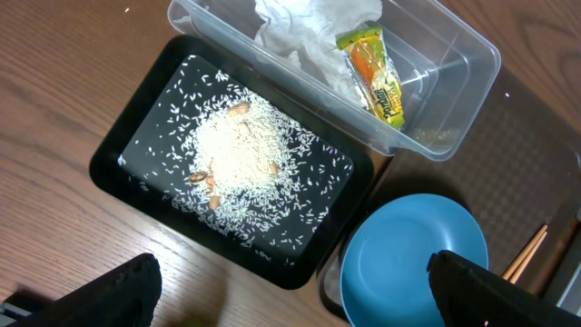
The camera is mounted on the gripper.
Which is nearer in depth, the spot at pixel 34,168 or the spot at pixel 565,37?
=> The spot at pixel 34,168
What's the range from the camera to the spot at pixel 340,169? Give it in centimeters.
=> 38.3 cm
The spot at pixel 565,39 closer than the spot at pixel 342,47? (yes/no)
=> No
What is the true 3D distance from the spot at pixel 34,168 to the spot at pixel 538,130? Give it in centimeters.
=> 66.6 cm
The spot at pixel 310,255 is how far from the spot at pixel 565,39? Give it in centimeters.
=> 49.0 cm
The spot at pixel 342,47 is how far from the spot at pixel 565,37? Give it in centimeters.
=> 36.8 cm
